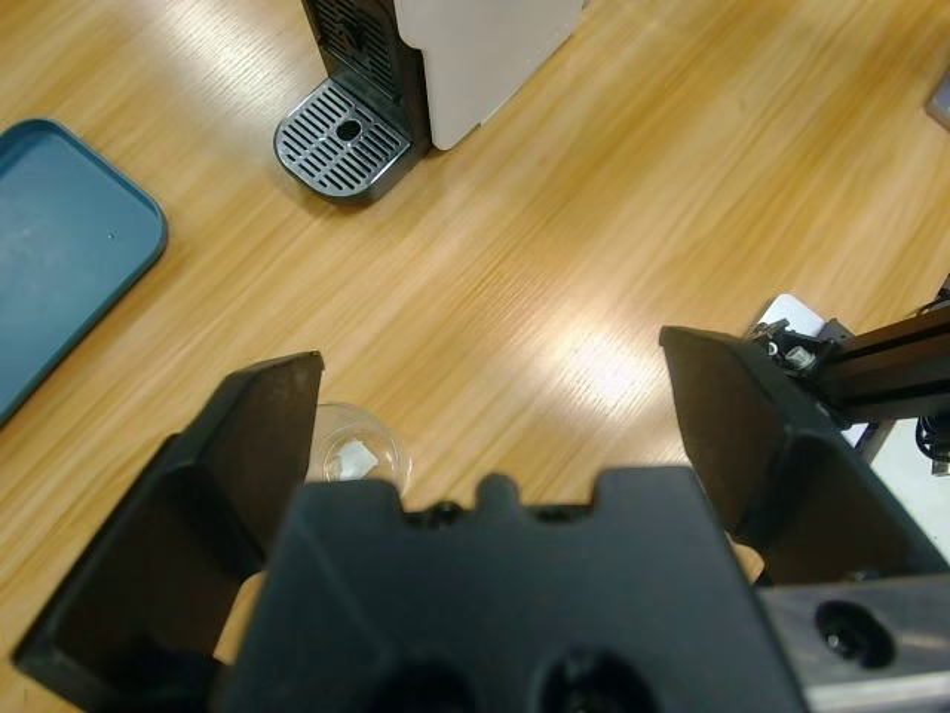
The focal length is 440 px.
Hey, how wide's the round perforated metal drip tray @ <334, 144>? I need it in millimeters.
83 mm
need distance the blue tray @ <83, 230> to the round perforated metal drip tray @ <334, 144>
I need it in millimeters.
201 mm
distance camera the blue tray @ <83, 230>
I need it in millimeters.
326 mm
